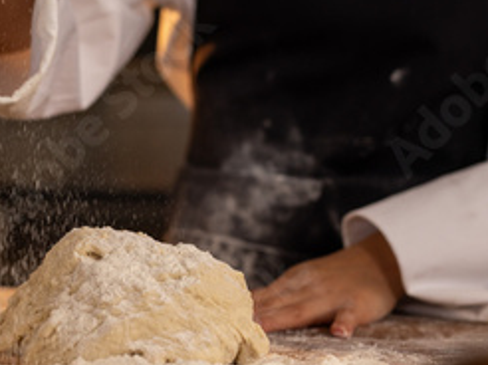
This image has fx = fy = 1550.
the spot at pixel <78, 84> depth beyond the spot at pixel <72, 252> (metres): 0.38
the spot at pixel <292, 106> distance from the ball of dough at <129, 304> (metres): 0.54
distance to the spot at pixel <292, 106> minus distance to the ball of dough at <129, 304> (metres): 0.48
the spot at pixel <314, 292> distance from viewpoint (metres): 1.50
